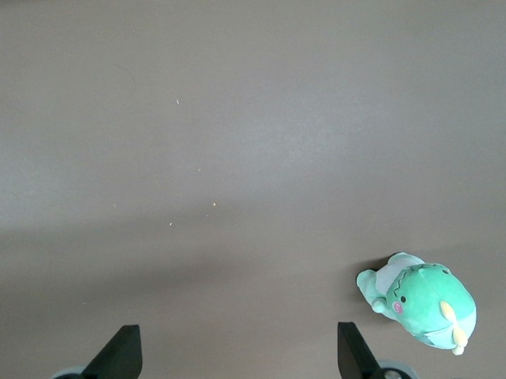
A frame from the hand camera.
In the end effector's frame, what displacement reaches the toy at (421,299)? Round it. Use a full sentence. The gripper should go 0.22 metres right, 0.09 metres down and 0.25 metres forward.
